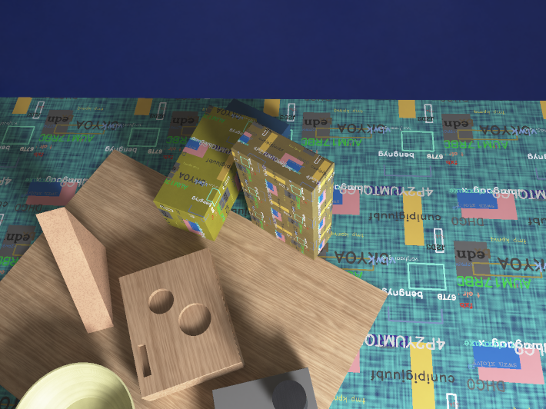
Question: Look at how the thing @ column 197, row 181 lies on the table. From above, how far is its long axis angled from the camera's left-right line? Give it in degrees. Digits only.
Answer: 67

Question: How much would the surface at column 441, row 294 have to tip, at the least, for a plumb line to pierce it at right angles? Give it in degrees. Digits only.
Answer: 0

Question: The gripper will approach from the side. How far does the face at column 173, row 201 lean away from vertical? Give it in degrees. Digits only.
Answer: 90

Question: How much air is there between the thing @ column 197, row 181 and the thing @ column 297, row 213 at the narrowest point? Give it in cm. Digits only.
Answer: 4.6

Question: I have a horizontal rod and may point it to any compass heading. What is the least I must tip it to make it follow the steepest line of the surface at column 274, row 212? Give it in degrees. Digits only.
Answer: 90

